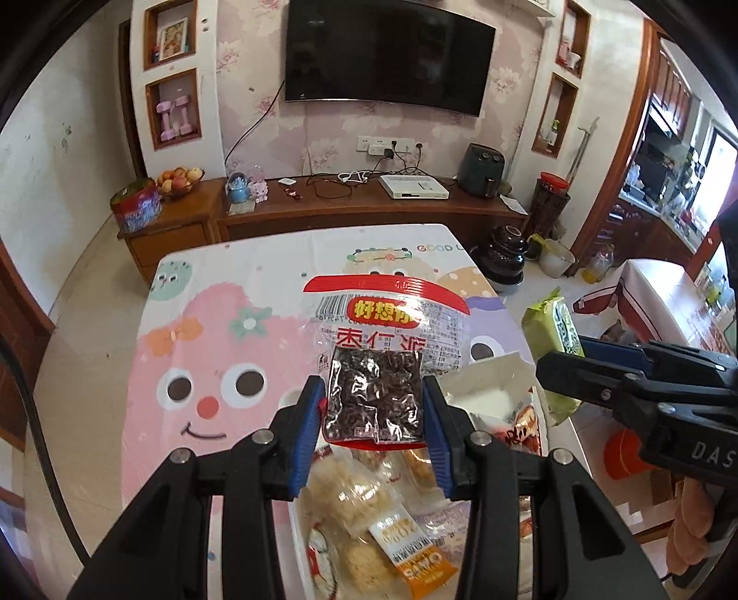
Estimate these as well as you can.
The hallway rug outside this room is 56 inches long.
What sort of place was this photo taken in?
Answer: It was taken inside a home, in what looks like a living room with a kitchen off to the right.
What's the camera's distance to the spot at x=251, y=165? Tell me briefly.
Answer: Seen from the camera, the spot at x=251, y=165 lies at a depth of 132 cm.
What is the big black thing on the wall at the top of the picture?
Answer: It is a flat-screen television mounted on the wall.
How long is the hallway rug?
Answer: The hallway rug is 56 inches long.
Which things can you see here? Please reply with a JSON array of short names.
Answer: ["snack packet with a red top", "box of wrapped snacks", "green snack packet", "cartoon tablecloth", "television", "wooden TV cabinet", "bowl of fruit", "pink dumbbells", "white router or set-top box", "power sockets", "black gripper", "hand"]
